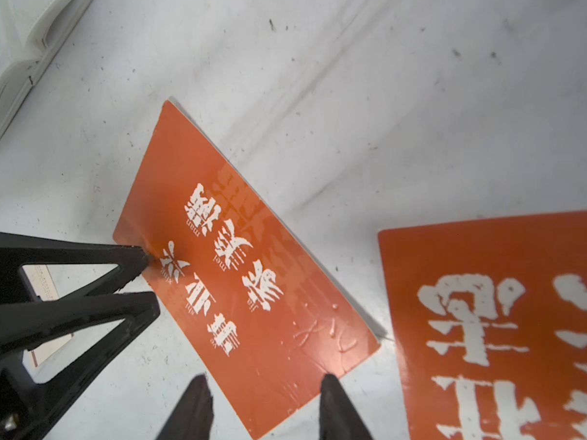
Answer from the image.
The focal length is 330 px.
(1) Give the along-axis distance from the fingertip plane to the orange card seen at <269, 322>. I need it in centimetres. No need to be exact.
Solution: 5
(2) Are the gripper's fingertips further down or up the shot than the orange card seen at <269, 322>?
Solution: down
